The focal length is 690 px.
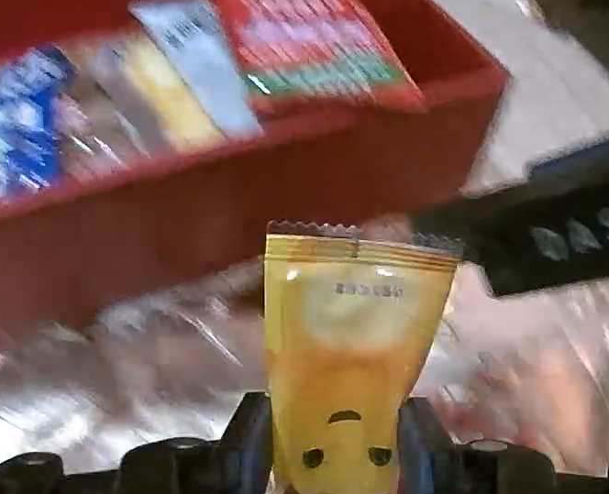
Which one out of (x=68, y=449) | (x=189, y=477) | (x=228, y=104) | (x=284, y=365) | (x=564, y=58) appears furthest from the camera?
(x=564, y=58)

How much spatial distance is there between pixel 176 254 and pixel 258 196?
0.036 m

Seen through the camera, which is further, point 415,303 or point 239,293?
point 239,293

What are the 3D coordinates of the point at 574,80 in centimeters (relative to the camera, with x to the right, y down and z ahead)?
(16.5, -10.3, 38.8)

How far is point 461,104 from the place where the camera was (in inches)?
10.06

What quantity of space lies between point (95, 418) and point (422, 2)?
0.726 feet

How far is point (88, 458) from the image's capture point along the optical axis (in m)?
0.214

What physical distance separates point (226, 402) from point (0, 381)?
0.083 m

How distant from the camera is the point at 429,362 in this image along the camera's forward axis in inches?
10.01

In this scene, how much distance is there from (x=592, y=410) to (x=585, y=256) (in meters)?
0.158

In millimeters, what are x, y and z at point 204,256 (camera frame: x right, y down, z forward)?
(-37, 3, 254)

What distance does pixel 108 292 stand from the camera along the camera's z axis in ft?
0.795

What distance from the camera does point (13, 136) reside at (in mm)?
253

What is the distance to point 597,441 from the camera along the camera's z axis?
0.795 ft

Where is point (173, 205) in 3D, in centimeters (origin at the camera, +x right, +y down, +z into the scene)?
(-4.3, -1.4, 22.4)

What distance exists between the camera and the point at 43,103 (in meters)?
0.269

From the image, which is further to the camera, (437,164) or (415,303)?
(437,164)

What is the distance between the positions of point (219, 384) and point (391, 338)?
4.11 inches

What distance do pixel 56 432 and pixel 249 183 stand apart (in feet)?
0.357

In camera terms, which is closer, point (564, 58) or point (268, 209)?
point (268, 209)

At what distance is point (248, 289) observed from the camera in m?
0.264

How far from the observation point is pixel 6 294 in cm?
21.5

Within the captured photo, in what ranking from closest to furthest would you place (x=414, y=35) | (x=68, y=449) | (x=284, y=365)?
(x=284, y=365), (x=68, y=449), (x=414, y=35)
